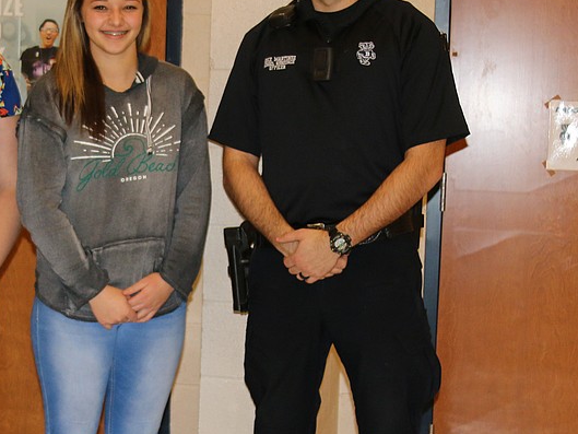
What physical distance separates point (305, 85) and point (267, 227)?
34 cm

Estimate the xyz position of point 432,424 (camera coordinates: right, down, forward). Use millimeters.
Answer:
(474, 692, 4126)

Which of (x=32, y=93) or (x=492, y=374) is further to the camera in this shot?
(x=492, y=374)

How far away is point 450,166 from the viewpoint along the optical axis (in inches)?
162

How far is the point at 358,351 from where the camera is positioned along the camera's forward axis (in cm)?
280

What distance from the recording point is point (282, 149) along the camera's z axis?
2.89 meters

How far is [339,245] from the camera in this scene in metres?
2.74

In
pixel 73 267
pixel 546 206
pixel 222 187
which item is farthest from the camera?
pixel 546 206

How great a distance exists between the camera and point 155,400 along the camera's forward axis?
9.43 ft

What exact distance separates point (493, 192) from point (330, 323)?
4.62ft

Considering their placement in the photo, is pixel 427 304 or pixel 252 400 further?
pixel 427 304

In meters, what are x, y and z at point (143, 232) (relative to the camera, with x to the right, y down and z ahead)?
(-0.34, 0.04, 2.83)

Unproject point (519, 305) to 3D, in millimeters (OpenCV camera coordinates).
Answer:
(748, 290, 4082)

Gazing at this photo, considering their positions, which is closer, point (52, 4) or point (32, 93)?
point (32, 93)

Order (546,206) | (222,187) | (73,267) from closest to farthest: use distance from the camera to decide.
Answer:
(73,267) < (222,187) < (546,206)

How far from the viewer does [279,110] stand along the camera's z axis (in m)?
2.90

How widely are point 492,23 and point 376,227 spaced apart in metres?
1.52

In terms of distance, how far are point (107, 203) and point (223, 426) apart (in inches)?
30.6

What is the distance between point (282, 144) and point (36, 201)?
59cm

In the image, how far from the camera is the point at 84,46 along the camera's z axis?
111 inches

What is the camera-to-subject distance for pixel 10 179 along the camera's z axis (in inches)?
115

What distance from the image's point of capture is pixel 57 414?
2.81 m

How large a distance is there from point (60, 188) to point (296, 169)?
55 cm
